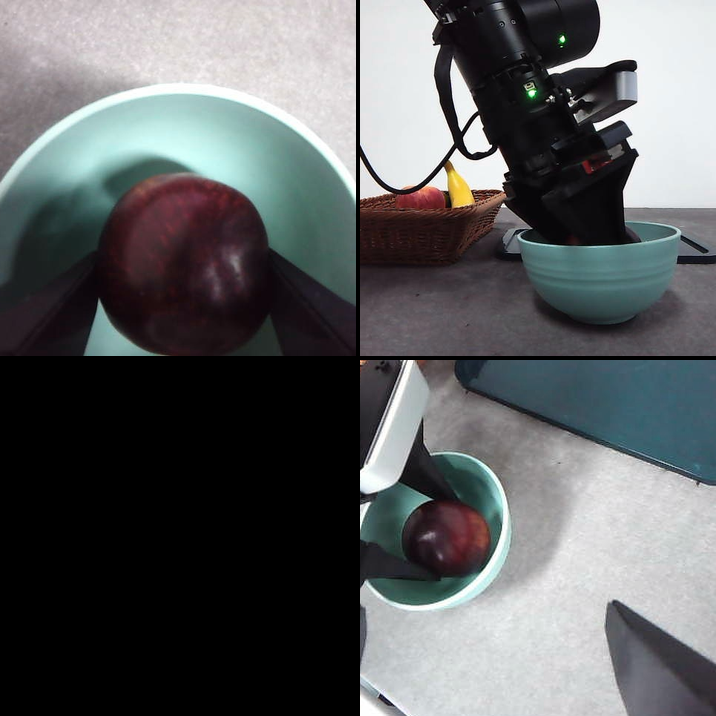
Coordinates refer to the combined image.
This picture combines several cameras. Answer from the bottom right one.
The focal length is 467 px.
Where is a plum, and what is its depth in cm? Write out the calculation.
Location: (447, 536)
Endpoints: (402, 539), (490, 539)
Size in pixels = 490 - 402 = 88 px
Actual size ≈ 6.2 cm
Depth = focal length * actual size / size in pixels = 467 * 6.2 / 88 = 32.9 cm
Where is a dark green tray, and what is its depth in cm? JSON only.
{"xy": [643, 361], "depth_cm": 38.4}
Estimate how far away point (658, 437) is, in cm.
35.7
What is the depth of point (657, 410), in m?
0.36
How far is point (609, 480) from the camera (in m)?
0.36
